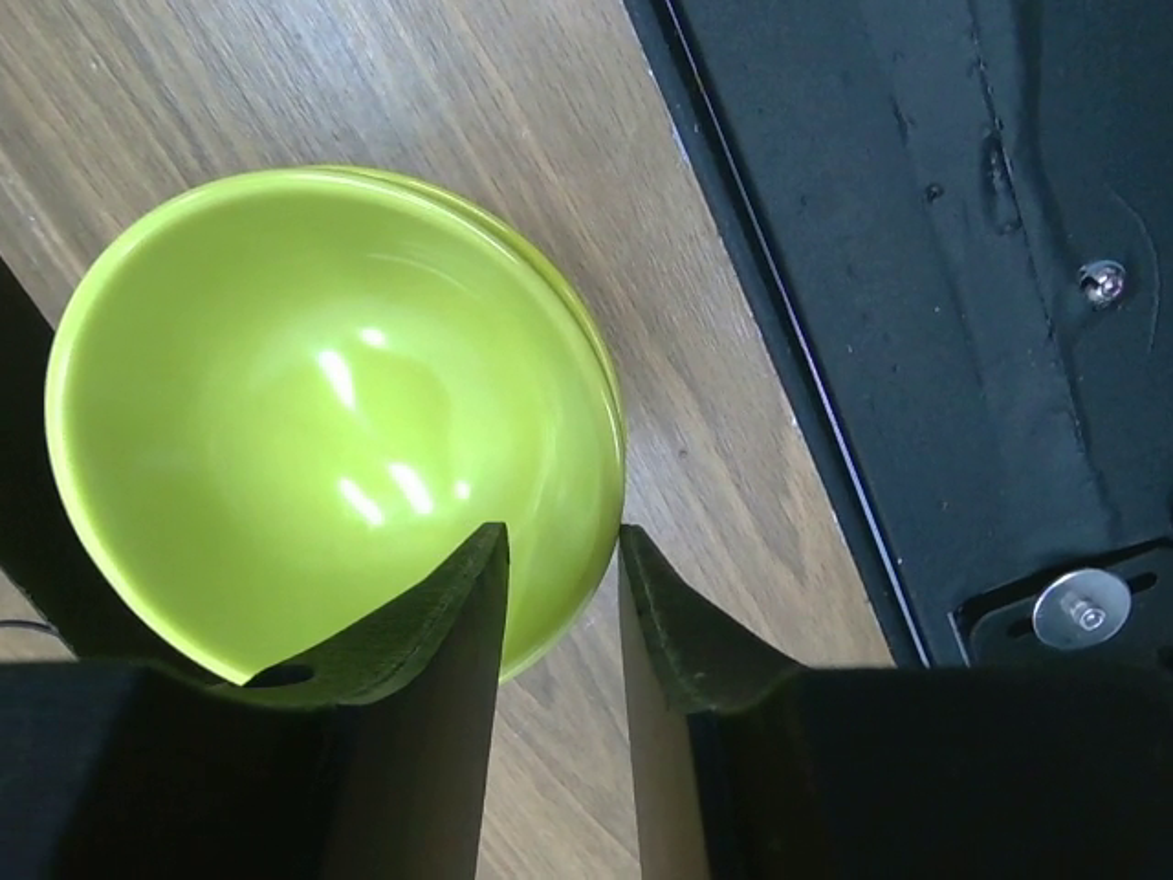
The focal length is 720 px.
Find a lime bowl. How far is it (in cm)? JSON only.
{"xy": [319, 371], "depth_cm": 16.9}
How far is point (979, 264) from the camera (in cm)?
19.2
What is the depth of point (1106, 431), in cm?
20.7
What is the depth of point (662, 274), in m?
0.19
